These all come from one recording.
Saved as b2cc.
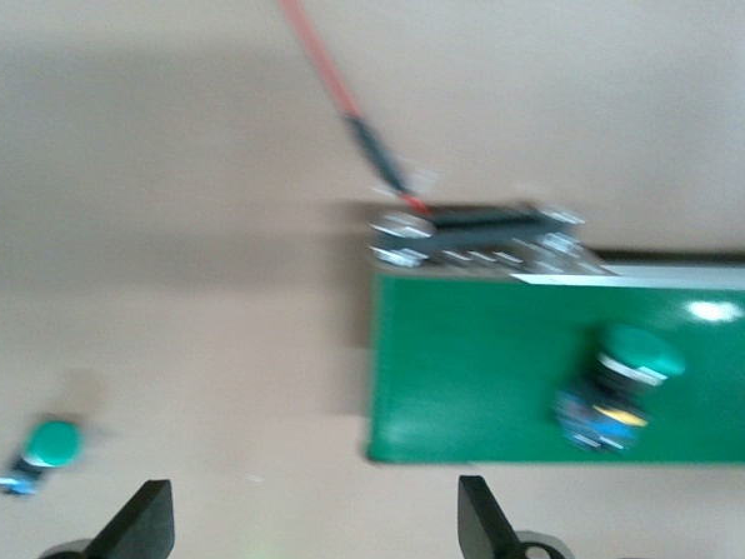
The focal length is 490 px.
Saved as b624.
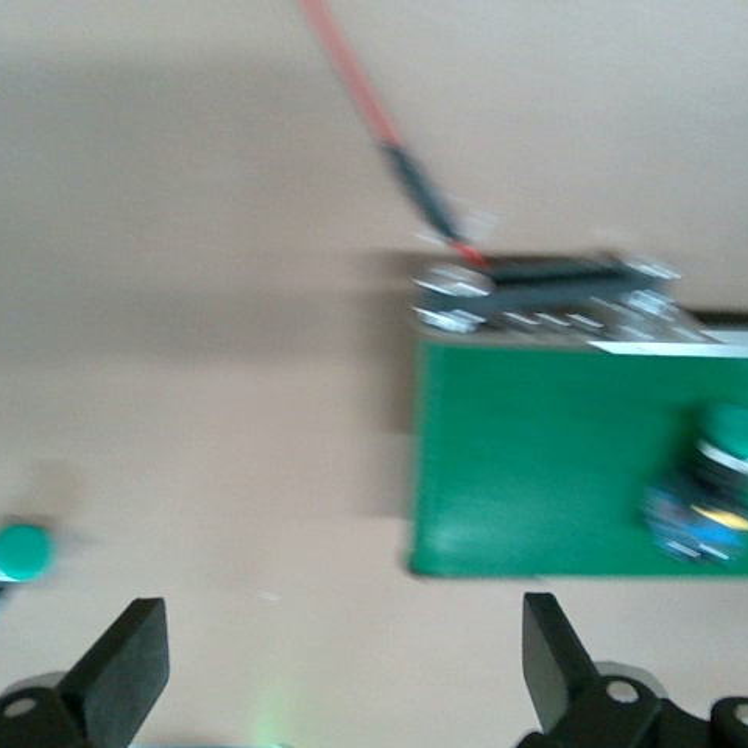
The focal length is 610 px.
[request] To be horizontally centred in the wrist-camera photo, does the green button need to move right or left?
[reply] Left
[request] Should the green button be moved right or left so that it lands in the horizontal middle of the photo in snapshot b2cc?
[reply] Left
